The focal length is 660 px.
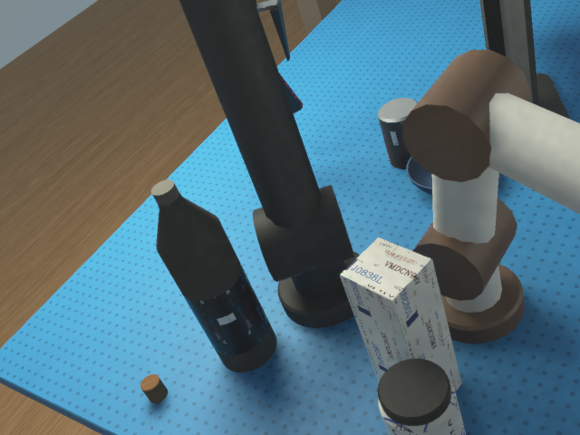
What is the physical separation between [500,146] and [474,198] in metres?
0.110

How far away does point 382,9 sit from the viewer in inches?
68.99

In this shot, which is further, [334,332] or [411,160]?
[411,160]

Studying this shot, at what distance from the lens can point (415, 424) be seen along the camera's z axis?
0.661 meters

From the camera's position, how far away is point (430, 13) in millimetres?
1648

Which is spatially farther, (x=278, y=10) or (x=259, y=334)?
(x=278, y=10)

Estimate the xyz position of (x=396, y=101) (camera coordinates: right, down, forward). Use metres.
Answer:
(0.189, -0.207, 1.171)

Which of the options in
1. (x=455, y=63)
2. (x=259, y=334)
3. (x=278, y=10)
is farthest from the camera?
(x=278, y=10)

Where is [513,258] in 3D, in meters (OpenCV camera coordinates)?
(0.324, 0.060, 0.958)

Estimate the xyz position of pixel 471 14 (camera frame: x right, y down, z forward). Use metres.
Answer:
(0.435, -0.487, 1.578)

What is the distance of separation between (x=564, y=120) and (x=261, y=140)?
35.8 cm

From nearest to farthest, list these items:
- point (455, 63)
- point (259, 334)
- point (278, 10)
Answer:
point (455, 63) < point (259, 334) < point (278, 10)

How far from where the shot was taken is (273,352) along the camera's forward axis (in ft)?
3.143

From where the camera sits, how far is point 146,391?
0.937 metres

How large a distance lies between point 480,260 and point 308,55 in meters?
1.028

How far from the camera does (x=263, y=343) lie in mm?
935

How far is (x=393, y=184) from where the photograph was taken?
1.173 m

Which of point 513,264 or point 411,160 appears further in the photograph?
point 411,160

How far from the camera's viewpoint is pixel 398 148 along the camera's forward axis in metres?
1.163

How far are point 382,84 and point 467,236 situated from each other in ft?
2.455

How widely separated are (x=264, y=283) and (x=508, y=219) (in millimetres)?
422

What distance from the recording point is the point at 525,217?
1014mm

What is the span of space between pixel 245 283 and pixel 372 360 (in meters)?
0.199
